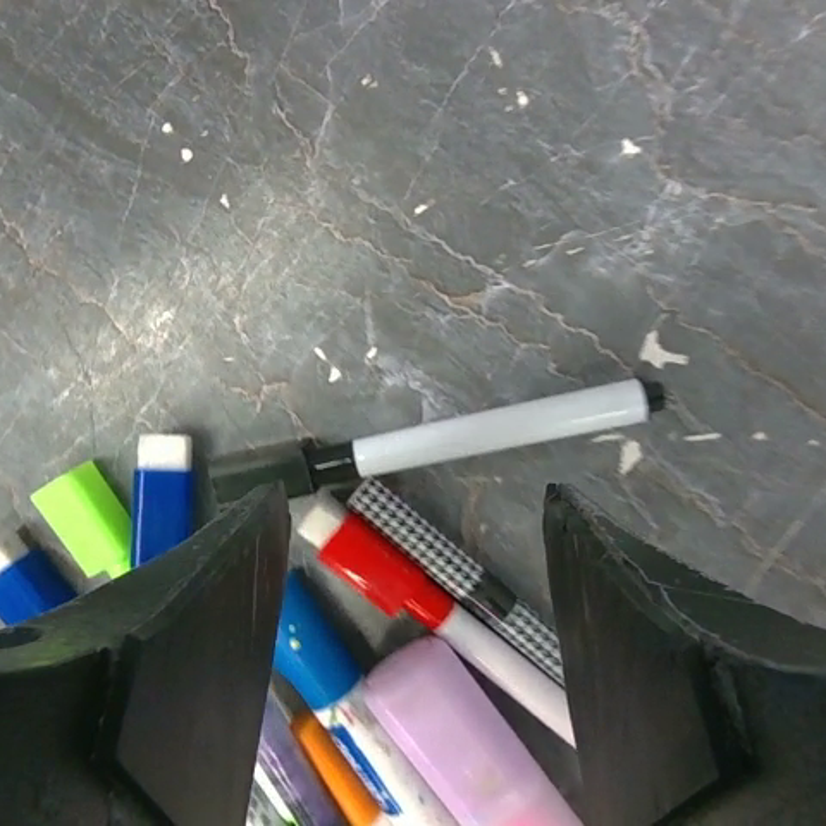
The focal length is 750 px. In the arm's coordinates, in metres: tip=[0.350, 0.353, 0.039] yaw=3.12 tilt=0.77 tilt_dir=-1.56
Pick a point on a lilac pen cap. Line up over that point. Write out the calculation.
Lilac pen cap: pixel (429, 704)
Where the gripper would land: (419, 474)
Error right in the picture ~ 0.003 m
Error up in the picture ~ -0.052 m
Picture right, in the arm's axes = (cos(yaw), sin(yaw)) = (cos(3.12), sin(3.12)) = (-1.000, 0.022)
Picture up, in the arm's axes = (-sin(yaw), cos(yaw)) = (-0.022, -1.000)
Move = error right * picture right + error up * picture up = 0.003 * (-1.000, 0.022) + (-0.052) * (-0.022, -1.000) = (-0.002, 0.052) m
Target = tip + move = (0.350, 0.353) + (-0.002, 0.052) = (0.348, 0.405) m
Distance to move = sqrt((-0.002)**2 + 0.052**2) = 0.052 m
Lined up before the move (within 0.02 m)? 0.052 >= 0.02, so no
